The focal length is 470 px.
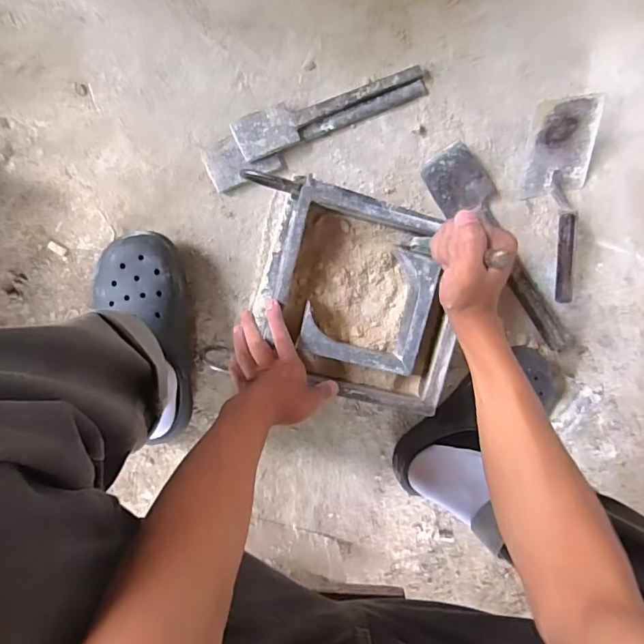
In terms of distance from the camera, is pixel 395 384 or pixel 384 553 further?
pixel 384 553

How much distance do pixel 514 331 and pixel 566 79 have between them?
0.381m

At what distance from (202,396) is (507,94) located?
2.042ft

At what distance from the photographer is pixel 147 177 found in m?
0.633

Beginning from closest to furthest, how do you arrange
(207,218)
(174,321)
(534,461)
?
(534,461), (174,321), (207,218)

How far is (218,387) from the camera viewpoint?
0.670 meters

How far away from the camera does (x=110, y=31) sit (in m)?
0.621

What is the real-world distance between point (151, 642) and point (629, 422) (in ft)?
2.645

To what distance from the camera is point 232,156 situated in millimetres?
639

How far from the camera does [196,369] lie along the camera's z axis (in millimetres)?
674

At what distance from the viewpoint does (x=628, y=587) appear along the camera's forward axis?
33.8 cm

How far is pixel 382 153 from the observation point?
67.3 cm

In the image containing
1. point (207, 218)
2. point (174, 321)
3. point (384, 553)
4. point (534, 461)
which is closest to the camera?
point (534, 461)

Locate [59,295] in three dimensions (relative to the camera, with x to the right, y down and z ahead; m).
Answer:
(-0.353, -0.035, 0.633)

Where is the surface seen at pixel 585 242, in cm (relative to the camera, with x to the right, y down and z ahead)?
(40.2, -12.1, 71.6)

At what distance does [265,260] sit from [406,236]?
0.716ft

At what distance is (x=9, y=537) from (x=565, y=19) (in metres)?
0.868

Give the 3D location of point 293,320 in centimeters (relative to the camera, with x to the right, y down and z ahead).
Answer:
(-3.6, -0.2, 58.2)

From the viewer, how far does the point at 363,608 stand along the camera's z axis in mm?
450

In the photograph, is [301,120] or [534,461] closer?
[534,461]

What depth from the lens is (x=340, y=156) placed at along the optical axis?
66.7 centimetres

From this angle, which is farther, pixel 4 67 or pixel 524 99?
pixel 524 99
